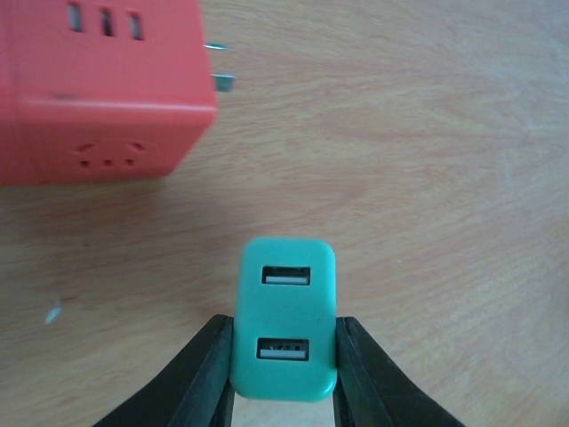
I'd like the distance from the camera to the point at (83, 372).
Around 0.113m.
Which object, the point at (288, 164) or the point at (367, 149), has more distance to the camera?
The point at (367, 149).
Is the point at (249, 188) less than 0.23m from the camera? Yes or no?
Yes.
